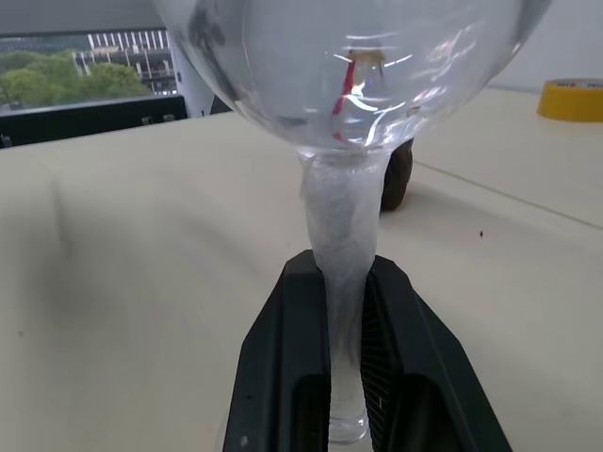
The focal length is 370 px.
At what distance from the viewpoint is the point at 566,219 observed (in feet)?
0.790

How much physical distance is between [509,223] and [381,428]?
8.55 inches

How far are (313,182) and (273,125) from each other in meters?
0.014

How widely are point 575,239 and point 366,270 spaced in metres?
0.208

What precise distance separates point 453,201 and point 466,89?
216 mm

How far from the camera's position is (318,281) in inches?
2.96

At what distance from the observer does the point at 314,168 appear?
73mm

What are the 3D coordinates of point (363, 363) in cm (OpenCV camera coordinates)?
(1.4, 3.0, 7.9)

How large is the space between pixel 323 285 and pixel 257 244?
16.4cm

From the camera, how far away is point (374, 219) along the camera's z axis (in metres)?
0.075

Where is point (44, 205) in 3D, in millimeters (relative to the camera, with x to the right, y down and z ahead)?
(-221, -17, 321)

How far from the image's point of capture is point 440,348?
6.4cm

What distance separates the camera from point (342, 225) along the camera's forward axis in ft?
0.241

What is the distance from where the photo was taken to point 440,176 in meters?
0.319

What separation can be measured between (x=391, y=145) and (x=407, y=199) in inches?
8.75

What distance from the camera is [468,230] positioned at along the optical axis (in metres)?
0.238

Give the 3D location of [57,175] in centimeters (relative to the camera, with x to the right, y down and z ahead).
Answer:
(-25.5, -5.3, 39.0)

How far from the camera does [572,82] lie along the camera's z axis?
47.1 centimetres
